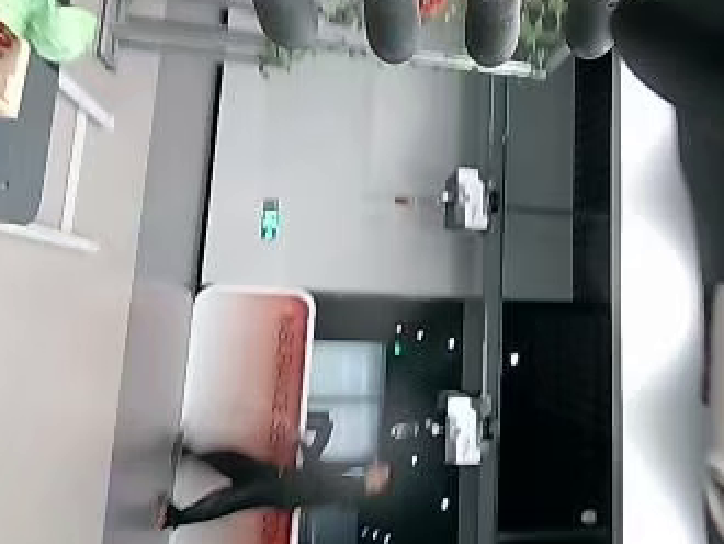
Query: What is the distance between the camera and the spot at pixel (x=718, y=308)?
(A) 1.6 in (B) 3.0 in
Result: B
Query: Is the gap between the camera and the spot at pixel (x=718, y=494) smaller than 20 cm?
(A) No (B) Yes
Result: B
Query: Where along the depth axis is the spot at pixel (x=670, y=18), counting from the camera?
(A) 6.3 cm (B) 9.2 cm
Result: A
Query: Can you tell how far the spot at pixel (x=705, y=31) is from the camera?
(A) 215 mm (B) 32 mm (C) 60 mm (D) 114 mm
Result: C
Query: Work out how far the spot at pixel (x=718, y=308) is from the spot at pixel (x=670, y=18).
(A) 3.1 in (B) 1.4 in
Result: B
